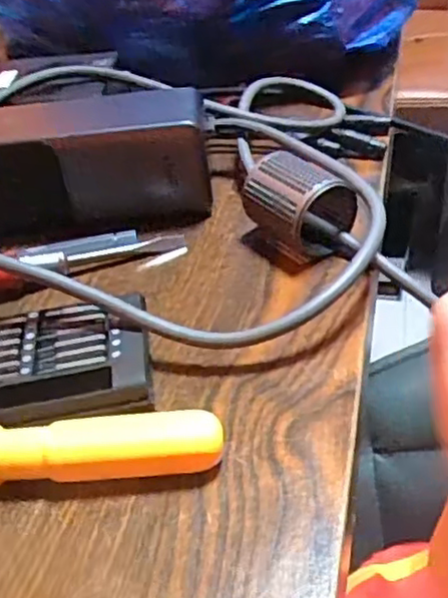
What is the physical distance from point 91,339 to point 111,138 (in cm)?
11.4

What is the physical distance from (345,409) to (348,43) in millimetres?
292

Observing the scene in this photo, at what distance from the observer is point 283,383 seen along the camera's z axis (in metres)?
0.26

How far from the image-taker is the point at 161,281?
323 millimetres

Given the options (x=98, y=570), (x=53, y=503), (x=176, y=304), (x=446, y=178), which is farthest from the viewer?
(x=446, y=178)

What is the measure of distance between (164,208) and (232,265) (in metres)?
0.06

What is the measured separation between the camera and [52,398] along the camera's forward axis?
0.25 m

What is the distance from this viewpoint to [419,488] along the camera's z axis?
0.46m

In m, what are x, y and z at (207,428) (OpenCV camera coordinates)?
(-0.005, 0.044, 0.230)

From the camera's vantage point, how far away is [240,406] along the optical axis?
0.26 meters

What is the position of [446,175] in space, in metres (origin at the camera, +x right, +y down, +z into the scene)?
(0.422, -0.234, 1.281)

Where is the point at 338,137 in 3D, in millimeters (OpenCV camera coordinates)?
(67, -94, 396)

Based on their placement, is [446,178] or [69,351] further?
[446,178]

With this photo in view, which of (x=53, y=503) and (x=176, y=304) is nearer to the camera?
(x=53, y=503)

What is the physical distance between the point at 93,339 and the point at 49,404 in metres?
0.03

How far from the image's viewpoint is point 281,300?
0.30 m

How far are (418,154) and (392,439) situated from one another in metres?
0.93

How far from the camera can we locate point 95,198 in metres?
0.36

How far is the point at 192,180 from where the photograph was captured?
13.88 inches

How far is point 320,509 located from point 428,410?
10.71 inches

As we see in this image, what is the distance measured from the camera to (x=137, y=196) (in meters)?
0.36

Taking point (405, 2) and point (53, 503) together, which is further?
point (405, 2)

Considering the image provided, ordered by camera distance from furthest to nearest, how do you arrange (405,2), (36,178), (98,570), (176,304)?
(405,2) > (36,178) > (176,304) > (98,570)
